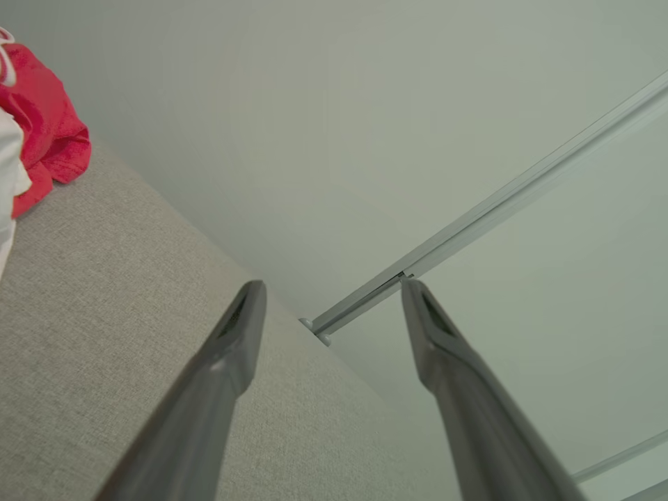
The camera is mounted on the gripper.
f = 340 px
farther from viewpoint the surface at x=289, y=365 vs the surface at x=484, y=346: surface at x=484, y=346
distance from camera to the surface at x=60, y=258 (cm): 22.9
additional distance the surface at x=201, y=248 beyond the surface at x=27, y=94 (cm): 16.8
3D distance between the surface at x=574, y=374 and the surface at x=484, y=346 (cm): 31.7
viewer distance to the surface at x=574, y=374 (cm): 92.2
